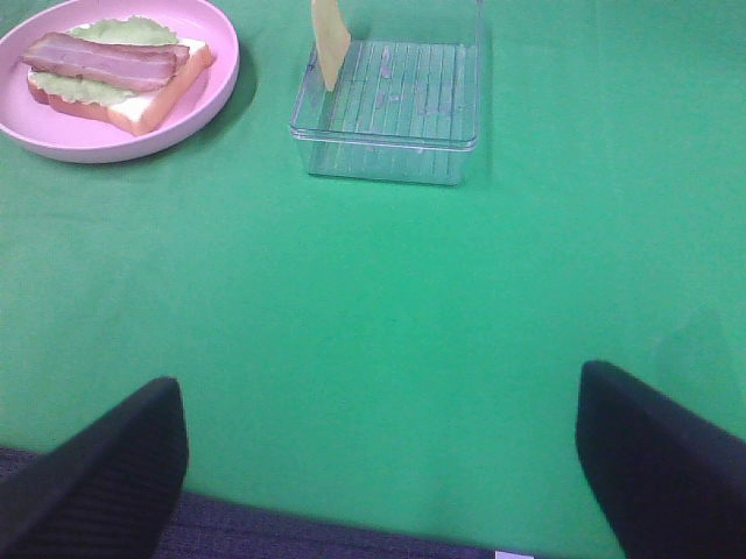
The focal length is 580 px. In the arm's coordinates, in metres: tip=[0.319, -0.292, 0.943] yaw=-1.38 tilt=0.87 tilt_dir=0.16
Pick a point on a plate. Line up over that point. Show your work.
Plate: at (61, 136)
Where the gripper would land: (350, 514)
Offset right in the picture ~ -0.231 m
Offset up in the picture ~ 0.282 m
Picture right, in the arm's axes = (cos(yaw), sin(yaw)) = (cos(-1.38), sin(-1.38)) = (0.190, -0.982)
Picture up, in the arm's axes = (-sin(yaw), cos(yaw)) = (0.982, 0.190)
Move = offset right * picture right + offset up * picture up = -0.231 * (0.190, -0.982) + 0.282 * (0.982, 0.190) = (0.233, 0.280) m
Goal = tip + move = (0.319, -0.292) + (0.233, 0.280) = (0.552, -0.012) m
Distance to move = sqrt(0.233**2 + 0.280**2) = 0.364 m
Already lined up (within 0.02 m)? 0.364 >= 0.02, so no
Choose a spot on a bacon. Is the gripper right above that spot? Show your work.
Bacon: at (128, 66)
Where the gripper would land: (350, 514)
Offset right in the picture ~ -0.182 m
Offset up in the picture ~ 0.338 m
Picture right, in the arm's axes = (cos(yaw), sin(yaw)) = (cos(-1.38), sin(-1.38)) = (0.190, -0.982)
Picture up, in the arm's axes = (-sin(yaw), cos(yaw)) = (0.982, 0.190)
Move = offset right * picture right + offset up * picture up = -0.182 * (0.190, -0.982) + 0.338 * (0.982, 0.190) = (0.297, 0.243) m
Goal = tip + move = (0.319, -0.292) + (0.297, 0.243) = (0.616, -0.049) m
Distance to move = sqrt(0.297**2 + 0.243**2) = 0.384 m
Lined up (within 0.02 m)? 0.384 >= 0.02, so no
